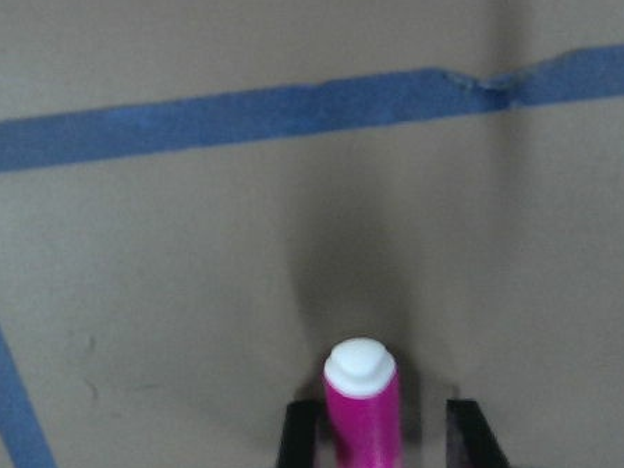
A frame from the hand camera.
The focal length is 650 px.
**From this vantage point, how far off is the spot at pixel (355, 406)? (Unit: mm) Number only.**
137

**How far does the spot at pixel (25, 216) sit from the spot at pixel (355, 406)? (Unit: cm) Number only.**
7.7

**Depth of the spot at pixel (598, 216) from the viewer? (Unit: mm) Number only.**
132

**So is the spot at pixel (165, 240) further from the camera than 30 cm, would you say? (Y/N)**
N.

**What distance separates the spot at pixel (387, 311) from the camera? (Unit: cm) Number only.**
14.3

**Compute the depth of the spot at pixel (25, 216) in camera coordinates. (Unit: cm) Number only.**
13.2

